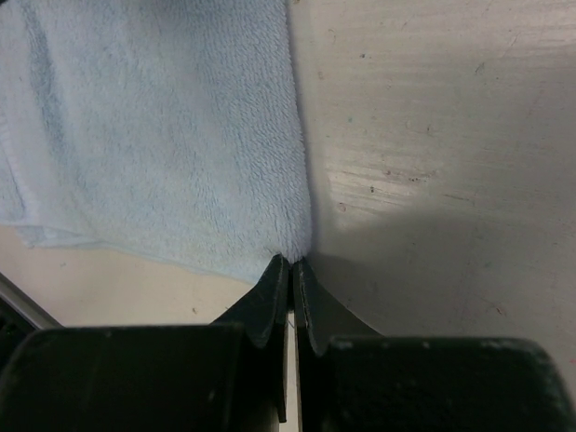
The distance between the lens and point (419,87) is 10.7 centimeters.
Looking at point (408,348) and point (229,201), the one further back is point (229,201).
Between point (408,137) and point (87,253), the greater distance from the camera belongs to point (87,253).
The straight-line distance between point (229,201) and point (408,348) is 13.9 centimeters.
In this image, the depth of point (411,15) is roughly 10.3 centimeters.
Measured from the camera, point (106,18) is 17.9 centimeters away.
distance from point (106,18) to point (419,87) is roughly 15.8 centimeters
